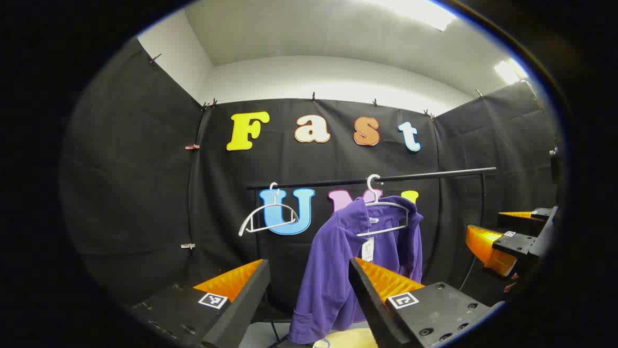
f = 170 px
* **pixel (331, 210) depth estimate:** 995 mm.
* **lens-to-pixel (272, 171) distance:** 1025 mm.
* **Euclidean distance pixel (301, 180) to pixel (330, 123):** 509 mm.
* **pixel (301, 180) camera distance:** 1030 mm.
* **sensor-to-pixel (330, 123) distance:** 1141 mm.
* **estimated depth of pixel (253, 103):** 1119 mm.
